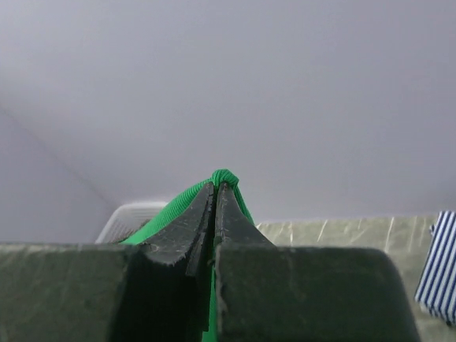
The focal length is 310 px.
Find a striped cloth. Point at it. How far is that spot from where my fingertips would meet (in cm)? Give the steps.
Where the fingertips would meet: at (217, 190), depth ≈ 14.9 cm
Striped cloth: at (445, 291), depth ≈ 51.9 cm
Ahead = object depth − fingertip depth = 51.9 − 14.9 = 37.0 cm
Right of the fingertips ≈ 37.3 cm
Down from the fingertips ≈ 21.8 cm
Distance = √(ahead² + right² + down²) = √(37.0² + 37.3² + 21.8²) = 56.9 cm
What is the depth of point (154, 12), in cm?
49.2
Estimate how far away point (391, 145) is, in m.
0.568
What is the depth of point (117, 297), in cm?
3.2
